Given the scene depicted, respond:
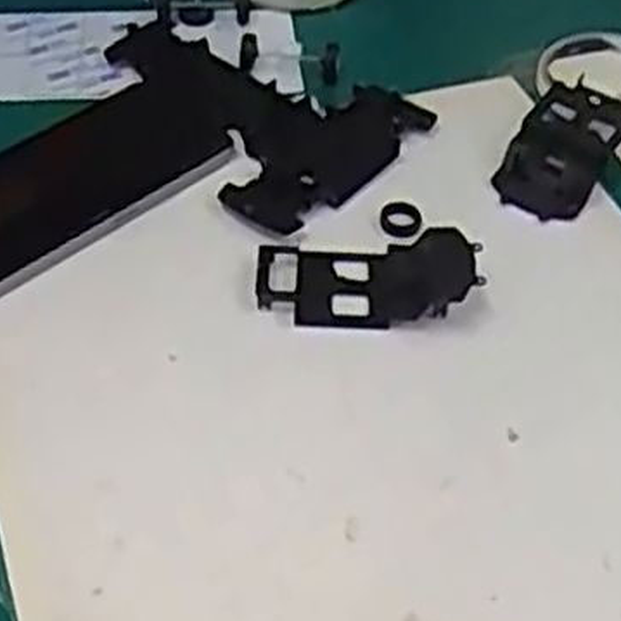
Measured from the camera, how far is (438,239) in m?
0.530

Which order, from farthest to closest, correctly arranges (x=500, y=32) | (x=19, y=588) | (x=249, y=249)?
(x=500, y=32) > (x=249, y=249) > (x=19, y=588)

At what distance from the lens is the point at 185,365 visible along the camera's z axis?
0.496 meters

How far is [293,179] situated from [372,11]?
0.547 ft

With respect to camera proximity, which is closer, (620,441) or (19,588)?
(19,588)

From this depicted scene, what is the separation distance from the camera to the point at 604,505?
45.6 centimetres

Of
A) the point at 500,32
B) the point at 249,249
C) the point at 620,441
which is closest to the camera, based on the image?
the point at 620,441

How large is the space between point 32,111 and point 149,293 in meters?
0.161

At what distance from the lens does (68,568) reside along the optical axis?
422mm

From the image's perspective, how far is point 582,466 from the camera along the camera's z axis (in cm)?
46.9

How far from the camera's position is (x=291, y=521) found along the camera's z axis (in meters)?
0.438

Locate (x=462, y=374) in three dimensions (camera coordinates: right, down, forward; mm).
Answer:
(65, 27, 496)

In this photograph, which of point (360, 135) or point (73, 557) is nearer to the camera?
point (73, 557)

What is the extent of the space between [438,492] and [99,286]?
178mm

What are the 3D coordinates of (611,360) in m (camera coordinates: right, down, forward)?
(0.131, 0.022, 0.507)

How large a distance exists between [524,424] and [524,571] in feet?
0.229

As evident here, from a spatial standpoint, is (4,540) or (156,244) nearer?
(4,540)

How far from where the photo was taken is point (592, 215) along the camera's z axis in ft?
1.855

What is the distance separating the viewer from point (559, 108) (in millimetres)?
594

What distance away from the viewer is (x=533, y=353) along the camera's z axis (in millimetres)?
506

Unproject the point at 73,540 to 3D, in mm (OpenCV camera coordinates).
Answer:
(-87, 84, 429)

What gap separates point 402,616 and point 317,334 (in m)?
0.140
